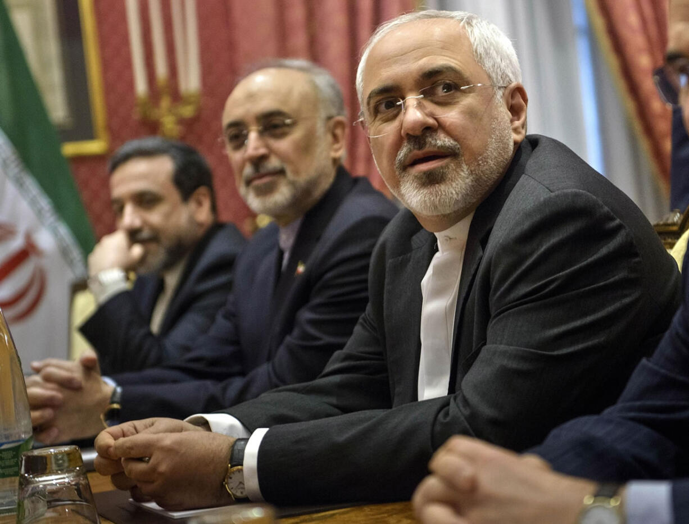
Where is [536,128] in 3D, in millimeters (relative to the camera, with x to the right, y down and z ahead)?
(1001, -693, 4387)

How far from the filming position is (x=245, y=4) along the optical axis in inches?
188

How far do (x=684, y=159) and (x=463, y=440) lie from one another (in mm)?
1852

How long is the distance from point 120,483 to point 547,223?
3.31ft

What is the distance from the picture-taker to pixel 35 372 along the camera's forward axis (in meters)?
2.72

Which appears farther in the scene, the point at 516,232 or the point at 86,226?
the point at 86,226

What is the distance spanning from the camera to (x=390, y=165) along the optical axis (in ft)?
6.70

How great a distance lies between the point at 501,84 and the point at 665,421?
39.2 inches

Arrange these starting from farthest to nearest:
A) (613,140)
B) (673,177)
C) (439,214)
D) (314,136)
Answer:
(613,140) → (314,136) → (673,177) → (439,214)

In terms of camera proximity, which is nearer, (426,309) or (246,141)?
(426,309)

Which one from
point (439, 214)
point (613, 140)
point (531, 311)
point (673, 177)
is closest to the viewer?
point (531, 311)

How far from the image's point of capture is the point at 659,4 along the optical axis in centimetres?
417

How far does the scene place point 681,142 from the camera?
263cm

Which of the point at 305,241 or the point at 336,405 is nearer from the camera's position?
the point at 336,405

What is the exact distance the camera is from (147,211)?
423 cm

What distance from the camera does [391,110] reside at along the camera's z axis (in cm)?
203

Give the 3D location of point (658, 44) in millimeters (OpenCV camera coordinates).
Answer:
(1557, -1077, 4176)

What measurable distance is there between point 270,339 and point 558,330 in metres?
1.63

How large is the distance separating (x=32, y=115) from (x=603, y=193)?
142 inches

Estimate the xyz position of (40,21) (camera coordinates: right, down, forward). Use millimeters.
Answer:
(-1755, -1389, 4871)

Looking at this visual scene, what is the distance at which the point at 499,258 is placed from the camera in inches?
64.5

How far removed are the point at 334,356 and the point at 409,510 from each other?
0.80 m

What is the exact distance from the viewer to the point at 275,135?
3344mm
